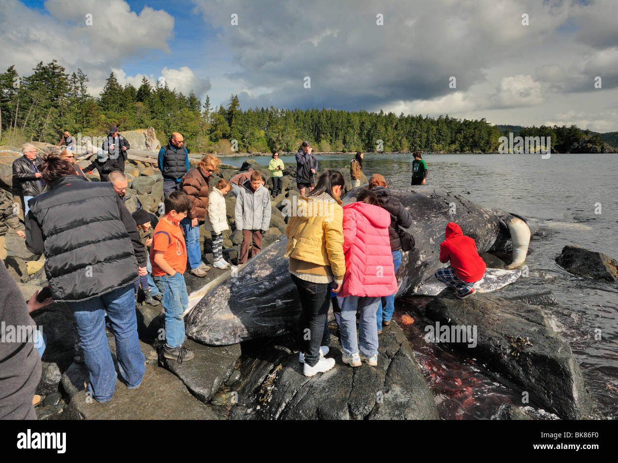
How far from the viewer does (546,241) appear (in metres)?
10.8

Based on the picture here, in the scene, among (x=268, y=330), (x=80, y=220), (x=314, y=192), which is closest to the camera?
(x=80, y=220)

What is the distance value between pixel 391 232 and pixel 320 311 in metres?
1.72

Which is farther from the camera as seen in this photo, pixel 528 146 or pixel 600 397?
pixel 528 146

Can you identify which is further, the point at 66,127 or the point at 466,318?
the point at 66,127

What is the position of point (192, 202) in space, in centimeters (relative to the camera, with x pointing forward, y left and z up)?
(647, 231, 58)

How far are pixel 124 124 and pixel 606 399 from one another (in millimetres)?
78912

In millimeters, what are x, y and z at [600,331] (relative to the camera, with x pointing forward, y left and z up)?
(5592, -4973, -1717)

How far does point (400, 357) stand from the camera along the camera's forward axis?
411cm

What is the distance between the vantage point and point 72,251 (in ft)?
9.67

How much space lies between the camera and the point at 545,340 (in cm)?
430

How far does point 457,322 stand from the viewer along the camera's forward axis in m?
4.98

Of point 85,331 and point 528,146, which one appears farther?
point 528,146

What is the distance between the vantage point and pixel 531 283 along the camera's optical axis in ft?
24.2

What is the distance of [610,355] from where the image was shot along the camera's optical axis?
499 centimetres

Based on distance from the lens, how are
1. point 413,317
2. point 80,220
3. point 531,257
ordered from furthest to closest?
point 531,257, point 413,317, point 80,220

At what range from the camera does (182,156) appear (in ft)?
24.2

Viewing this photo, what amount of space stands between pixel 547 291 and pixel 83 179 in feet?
27.0

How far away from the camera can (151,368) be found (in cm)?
402

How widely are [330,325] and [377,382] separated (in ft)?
5.35

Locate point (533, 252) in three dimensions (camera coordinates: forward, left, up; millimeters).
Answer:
(9805, -6723, -618)

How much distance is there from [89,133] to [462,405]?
63374 millimetres
